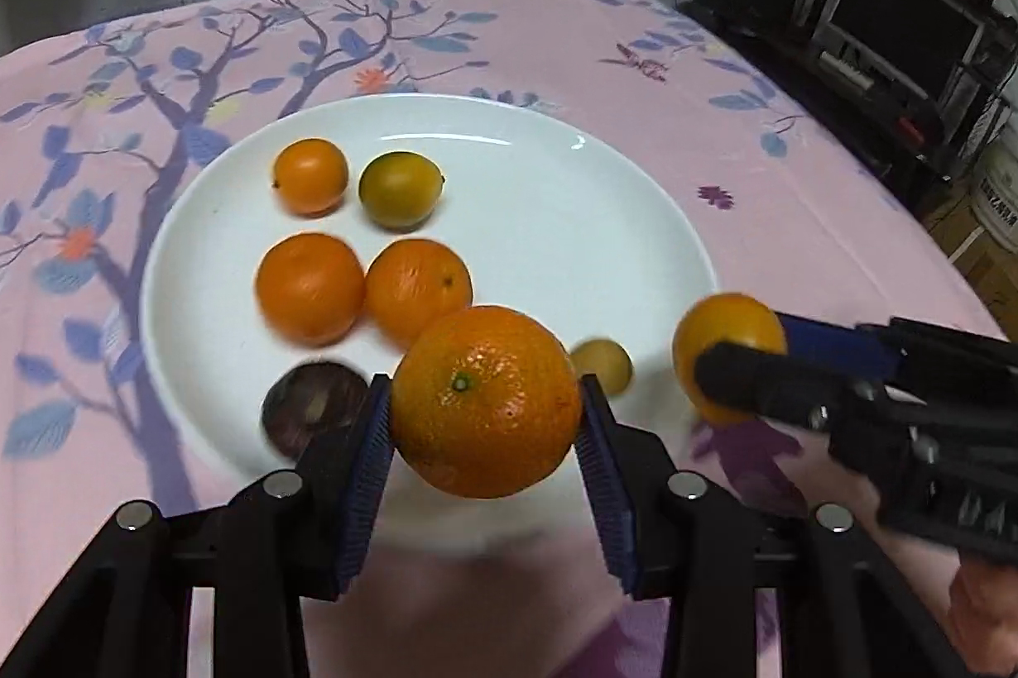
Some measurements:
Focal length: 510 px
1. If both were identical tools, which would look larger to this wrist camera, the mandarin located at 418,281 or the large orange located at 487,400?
the large orange
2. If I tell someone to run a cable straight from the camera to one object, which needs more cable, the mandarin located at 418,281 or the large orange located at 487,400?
the mandarin
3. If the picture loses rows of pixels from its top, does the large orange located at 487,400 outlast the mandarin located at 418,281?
yes
